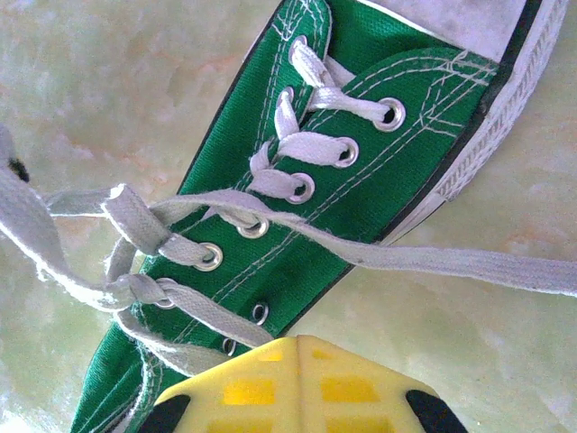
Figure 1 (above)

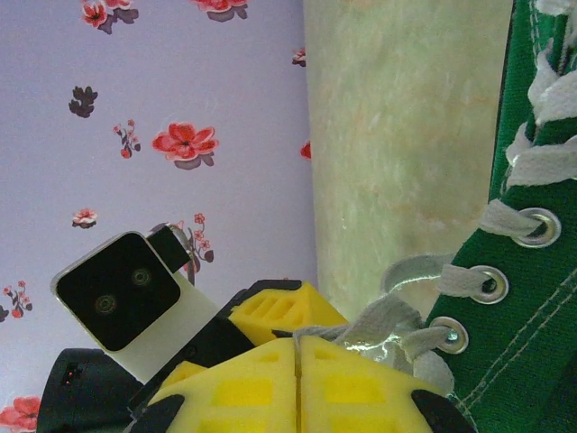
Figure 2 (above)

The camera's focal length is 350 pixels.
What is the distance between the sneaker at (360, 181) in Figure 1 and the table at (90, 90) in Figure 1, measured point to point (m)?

0.180

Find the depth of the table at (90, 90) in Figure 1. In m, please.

0.203

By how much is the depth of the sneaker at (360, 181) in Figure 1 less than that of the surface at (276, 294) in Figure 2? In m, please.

0.043

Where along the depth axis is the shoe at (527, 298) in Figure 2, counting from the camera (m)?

0.080

